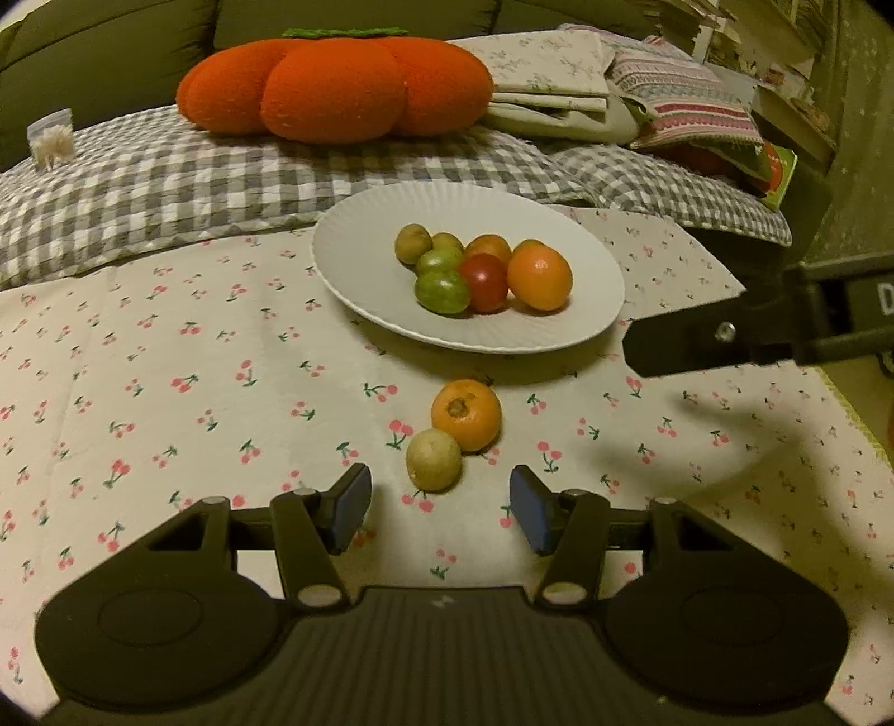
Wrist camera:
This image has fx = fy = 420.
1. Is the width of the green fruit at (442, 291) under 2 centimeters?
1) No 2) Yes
1
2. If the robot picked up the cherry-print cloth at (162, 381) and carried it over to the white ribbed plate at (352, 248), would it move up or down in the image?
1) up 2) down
1
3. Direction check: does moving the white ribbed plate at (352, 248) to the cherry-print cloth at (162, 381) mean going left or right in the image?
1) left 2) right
1
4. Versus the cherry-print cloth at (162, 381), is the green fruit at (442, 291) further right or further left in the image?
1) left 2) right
2
